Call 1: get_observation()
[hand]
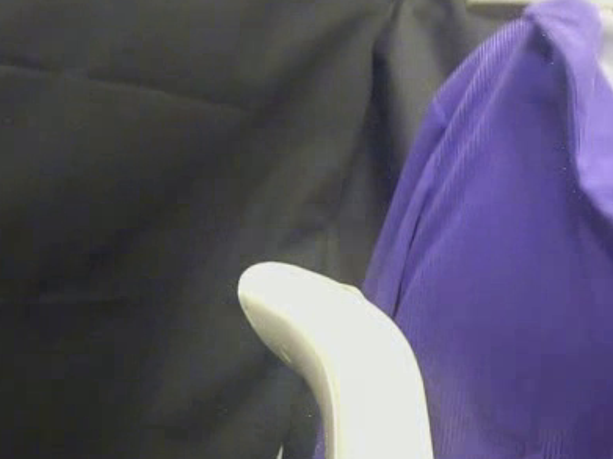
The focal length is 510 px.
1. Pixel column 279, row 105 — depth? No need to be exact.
Roughly 95cm.
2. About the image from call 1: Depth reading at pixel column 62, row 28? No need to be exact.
Roughly 65cm.
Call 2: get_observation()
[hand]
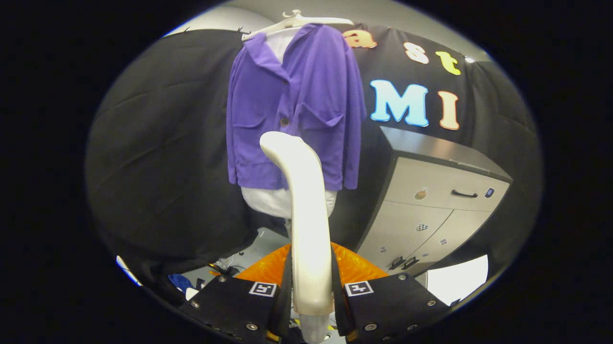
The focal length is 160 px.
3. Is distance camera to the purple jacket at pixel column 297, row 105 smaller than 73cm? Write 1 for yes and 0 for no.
1
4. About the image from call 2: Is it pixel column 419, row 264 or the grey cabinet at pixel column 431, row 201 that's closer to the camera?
The grey cabinet at pixel column 431, row 201.
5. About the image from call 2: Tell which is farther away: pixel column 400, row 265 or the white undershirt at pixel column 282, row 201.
Pixel column 400, row 265.
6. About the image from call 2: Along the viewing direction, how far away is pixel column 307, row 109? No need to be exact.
Roughly 33cm.
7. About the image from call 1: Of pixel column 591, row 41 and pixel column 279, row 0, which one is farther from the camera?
Pixel column 279, row 0.
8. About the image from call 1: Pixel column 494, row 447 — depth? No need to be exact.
Roughly 27cm.
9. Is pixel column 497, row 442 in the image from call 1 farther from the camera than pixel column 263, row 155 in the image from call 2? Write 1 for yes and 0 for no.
0
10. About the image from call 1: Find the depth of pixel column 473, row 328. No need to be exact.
Roughly 30cm.
